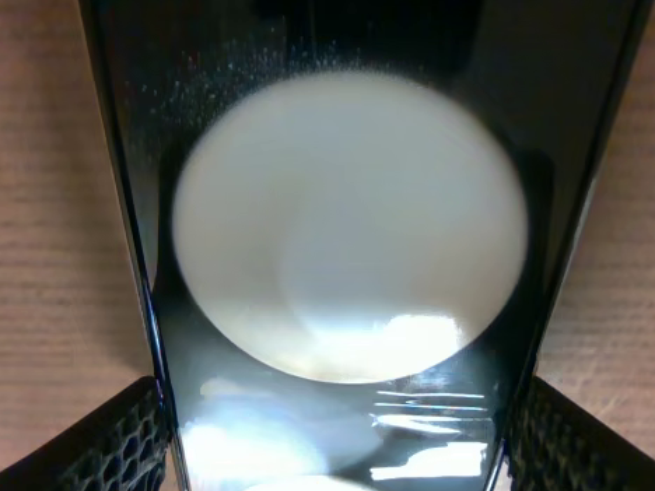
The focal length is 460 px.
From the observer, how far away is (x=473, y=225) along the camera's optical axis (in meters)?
0.071

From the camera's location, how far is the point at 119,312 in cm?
9.1

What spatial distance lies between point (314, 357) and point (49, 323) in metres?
0.055

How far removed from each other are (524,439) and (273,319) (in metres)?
0.055

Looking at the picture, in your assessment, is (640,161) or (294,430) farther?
(294,430)

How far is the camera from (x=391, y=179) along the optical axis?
6.8 cm

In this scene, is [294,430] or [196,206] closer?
[196,206]

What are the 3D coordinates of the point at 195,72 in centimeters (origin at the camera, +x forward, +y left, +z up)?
(6.4, 1.8, 2.4)

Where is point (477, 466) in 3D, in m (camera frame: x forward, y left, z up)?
(0.095, -0.032, -0.047)

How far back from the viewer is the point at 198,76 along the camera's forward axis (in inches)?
2.51

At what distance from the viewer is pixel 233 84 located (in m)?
0.064

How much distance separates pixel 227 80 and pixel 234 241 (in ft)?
0.081

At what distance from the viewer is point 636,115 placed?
6.7 centimetres

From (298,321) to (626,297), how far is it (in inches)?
2.37

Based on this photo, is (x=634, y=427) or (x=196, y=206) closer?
(x=196, y=206)

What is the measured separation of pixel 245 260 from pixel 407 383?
39 mm

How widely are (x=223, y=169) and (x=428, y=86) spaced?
3.2 centimetres

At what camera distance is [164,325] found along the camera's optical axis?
0.085 metres

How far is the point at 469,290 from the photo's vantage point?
0.076m

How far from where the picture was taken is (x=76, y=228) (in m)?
0.082

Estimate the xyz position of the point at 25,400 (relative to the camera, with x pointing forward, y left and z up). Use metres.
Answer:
(0.104, 0.068, -0.035)
